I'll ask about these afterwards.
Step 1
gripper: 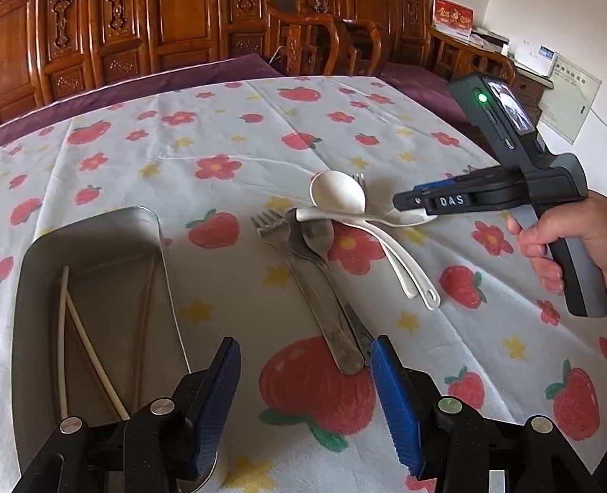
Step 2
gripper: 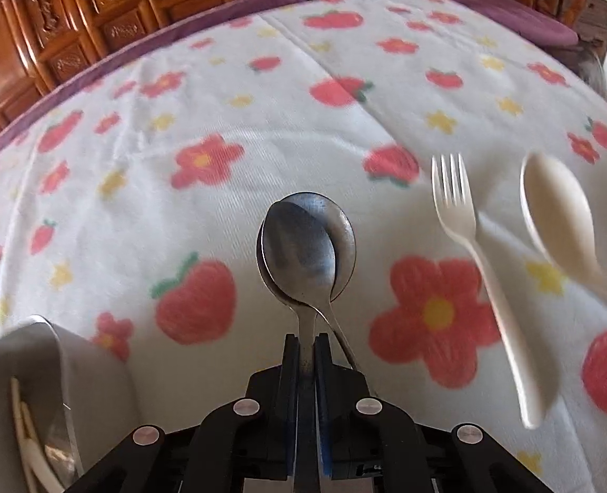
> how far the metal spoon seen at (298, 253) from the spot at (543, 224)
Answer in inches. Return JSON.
{"estimate_in": 4.2}
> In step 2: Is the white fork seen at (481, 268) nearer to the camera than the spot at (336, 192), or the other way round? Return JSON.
{"estimate": "white fork seen at (481, 268)"}
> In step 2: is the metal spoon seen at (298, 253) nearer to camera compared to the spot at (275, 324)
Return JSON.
{"estimate": true}
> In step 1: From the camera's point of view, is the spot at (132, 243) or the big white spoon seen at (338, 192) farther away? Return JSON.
{"estimate": "big white spoon seen at (338, 192)"}
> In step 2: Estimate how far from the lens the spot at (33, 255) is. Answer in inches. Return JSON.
{"estimate_in": 8.1}
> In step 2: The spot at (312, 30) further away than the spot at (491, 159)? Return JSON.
{"estimate": true}
